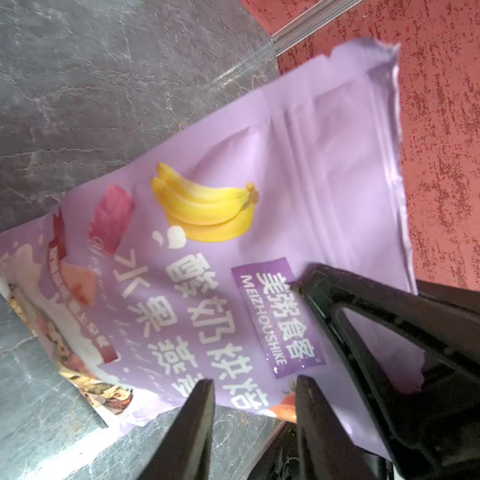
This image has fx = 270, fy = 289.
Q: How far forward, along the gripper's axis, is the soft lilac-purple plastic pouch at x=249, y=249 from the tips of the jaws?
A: 32 mm
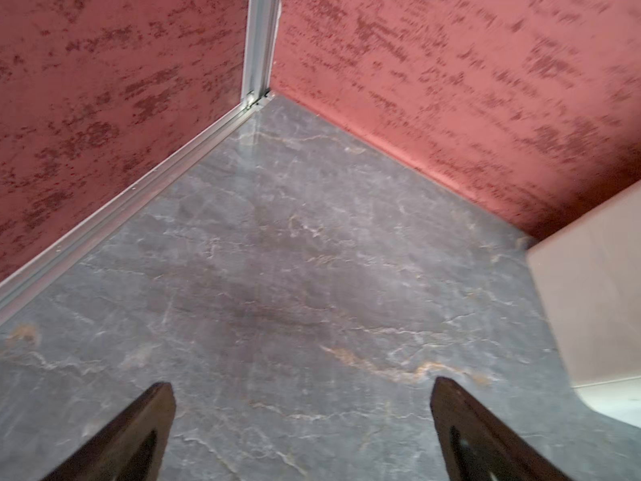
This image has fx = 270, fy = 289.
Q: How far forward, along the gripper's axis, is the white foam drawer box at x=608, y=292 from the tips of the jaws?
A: 162 mm
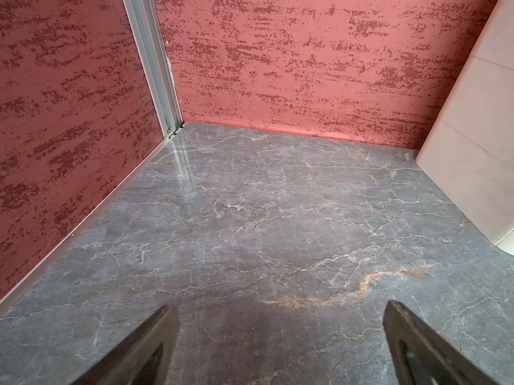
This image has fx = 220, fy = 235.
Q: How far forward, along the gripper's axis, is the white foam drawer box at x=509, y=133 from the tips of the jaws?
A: 176 mm
